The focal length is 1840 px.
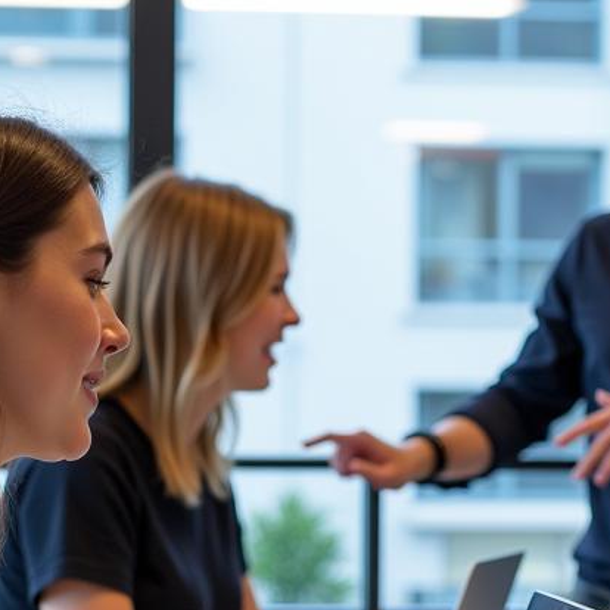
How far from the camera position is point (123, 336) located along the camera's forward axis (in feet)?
5.68

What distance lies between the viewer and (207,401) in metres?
2.60

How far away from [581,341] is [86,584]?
1330 millimetres

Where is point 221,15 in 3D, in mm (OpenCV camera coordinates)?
(-171, -600, 3858)

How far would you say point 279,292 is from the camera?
2.76 meters

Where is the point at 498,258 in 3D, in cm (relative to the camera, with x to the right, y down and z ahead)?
(40, -10, 382)

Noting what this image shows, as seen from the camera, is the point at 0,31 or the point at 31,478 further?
the point at 0,31

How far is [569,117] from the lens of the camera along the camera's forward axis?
3.83 m

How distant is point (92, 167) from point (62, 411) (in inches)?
10.3

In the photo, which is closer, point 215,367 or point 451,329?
point 215,367

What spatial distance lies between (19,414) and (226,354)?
1103mm

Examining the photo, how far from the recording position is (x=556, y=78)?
3817 millimetres

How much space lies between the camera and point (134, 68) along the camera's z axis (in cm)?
379

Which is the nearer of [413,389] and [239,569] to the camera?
[239,569]

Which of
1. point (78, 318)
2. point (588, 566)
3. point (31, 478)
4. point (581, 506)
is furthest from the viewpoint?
point (581, 506)

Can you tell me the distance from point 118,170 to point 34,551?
139 centimetres

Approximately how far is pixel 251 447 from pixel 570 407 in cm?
73

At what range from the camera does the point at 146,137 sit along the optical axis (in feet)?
12.4

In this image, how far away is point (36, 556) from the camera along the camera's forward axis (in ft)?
7.72

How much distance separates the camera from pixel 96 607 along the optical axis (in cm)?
232

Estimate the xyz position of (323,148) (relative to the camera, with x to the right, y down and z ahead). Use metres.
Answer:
(0.04, -0.32, 3.83)

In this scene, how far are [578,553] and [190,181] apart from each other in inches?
38.6

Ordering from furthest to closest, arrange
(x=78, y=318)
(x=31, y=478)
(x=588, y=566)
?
(x=588, y=566)
(x=31, y=478)
(x=78, y=318)
